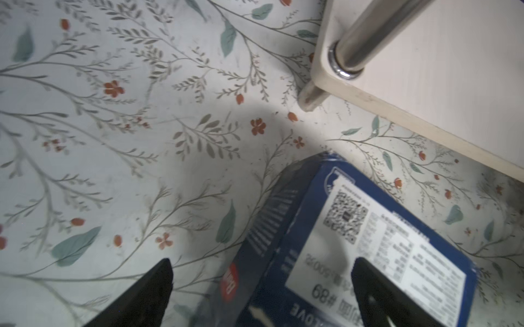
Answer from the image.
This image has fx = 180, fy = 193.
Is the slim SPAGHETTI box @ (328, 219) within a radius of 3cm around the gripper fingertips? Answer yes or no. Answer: no
